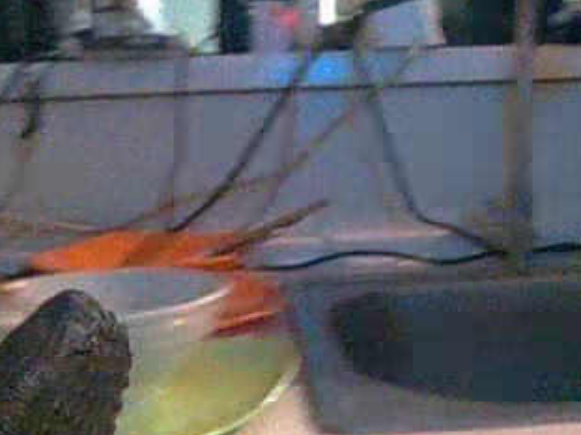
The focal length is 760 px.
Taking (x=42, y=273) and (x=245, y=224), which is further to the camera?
(x=245, y=224)

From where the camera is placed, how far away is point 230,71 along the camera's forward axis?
0.797 m

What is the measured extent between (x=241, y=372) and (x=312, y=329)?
13.9 cm

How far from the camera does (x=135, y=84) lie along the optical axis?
79.4 centimetres

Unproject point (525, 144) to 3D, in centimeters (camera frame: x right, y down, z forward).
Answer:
(24.9, -7.6, 80.7)

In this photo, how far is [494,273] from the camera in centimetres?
78.8

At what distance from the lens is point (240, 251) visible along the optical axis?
65.0 centimetres

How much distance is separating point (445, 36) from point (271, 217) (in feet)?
1.102

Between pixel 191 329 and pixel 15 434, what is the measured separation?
1.121 ft

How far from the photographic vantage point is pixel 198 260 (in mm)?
636

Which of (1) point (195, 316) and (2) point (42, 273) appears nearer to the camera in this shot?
(1) point (195, 316)

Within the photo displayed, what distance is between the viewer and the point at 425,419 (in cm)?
41.2

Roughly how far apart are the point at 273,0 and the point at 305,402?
53.8cm

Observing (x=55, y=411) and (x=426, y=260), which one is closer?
(x=55, y=411)

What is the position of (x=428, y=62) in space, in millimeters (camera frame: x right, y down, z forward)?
(142, -160, 799)

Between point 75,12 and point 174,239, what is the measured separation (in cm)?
29.5

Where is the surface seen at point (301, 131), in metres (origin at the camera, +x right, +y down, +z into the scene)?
(0.010, -0.090, 0.813)

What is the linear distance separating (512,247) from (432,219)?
0.092m

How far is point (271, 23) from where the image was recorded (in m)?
0.855

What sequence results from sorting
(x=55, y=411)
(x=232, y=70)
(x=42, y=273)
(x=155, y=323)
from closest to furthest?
1. (x=55, y=411)
2. (x=155, y=323)
3. (x=42, y=273)
4. (x=232, y=70)

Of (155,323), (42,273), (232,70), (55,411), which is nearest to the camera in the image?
(55,411)

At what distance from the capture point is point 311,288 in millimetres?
743

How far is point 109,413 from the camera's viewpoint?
9.5 cm
